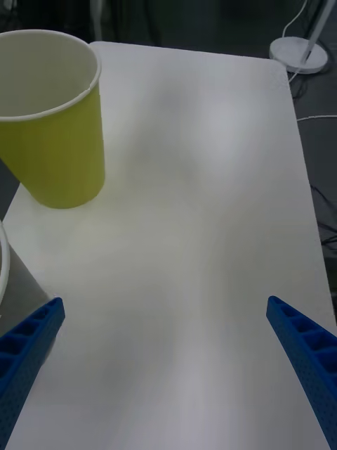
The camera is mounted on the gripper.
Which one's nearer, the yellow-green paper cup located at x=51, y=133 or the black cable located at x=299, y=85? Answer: yellow-green paper cup
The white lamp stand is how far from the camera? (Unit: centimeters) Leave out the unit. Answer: 223.7
